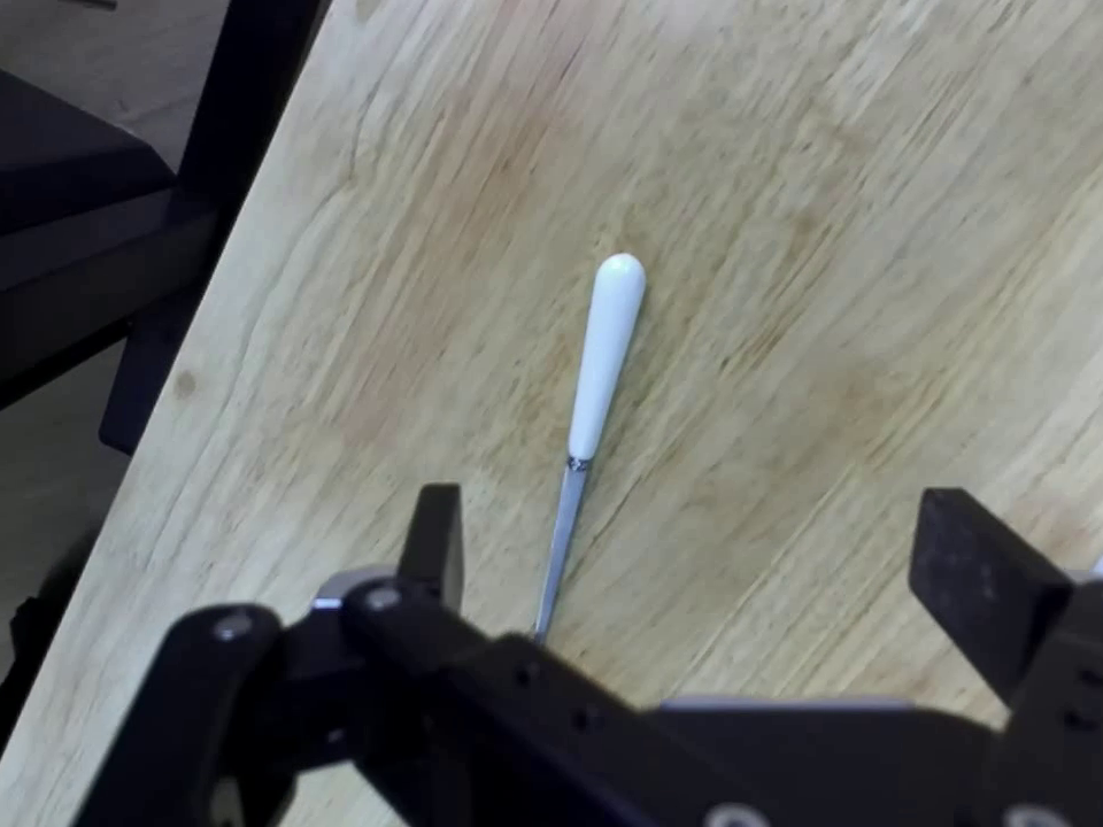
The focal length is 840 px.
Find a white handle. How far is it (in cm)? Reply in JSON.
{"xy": [619, 273], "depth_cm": 22.9}
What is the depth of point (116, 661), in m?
0.296
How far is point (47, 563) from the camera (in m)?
1.127
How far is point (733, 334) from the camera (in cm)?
24.0
